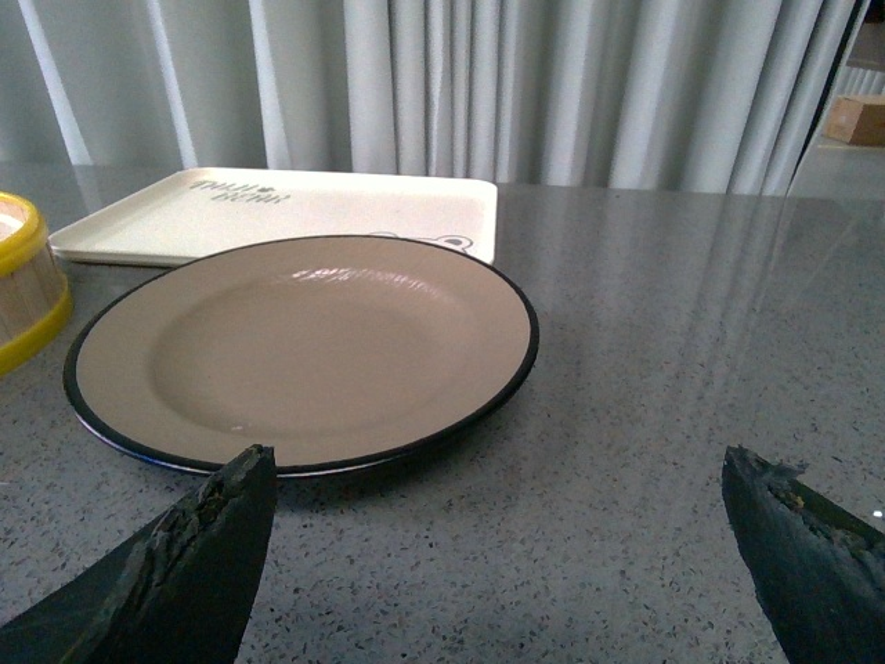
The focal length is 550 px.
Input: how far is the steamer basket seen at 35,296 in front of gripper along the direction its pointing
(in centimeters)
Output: 22.7
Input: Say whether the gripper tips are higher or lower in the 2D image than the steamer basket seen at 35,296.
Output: lower
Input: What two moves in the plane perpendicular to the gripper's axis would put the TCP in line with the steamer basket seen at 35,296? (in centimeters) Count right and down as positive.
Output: [-26.0, 7.6]
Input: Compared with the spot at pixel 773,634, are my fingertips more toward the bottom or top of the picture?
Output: top
